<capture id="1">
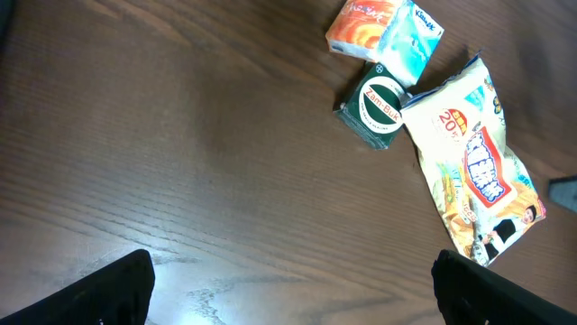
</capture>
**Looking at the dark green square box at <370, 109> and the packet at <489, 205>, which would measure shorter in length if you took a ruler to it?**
the dark green square box

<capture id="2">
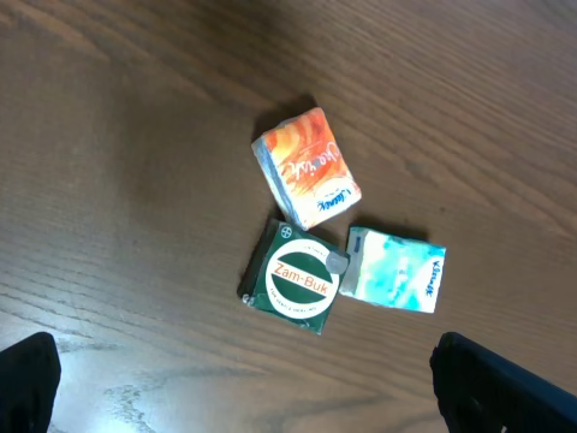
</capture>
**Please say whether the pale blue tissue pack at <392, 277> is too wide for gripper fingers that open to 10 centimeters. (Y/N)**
N

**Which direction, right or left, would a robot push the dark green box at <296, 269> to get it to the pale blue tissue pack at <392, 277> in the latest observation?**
right

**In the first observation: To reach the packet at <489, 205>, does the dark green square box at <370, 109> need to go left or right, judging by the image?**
right

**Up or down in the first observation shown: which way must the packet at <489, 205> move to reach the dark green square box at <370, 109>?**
up

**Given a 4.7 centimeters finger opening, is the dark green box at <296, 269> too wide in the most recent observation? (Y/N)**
Y

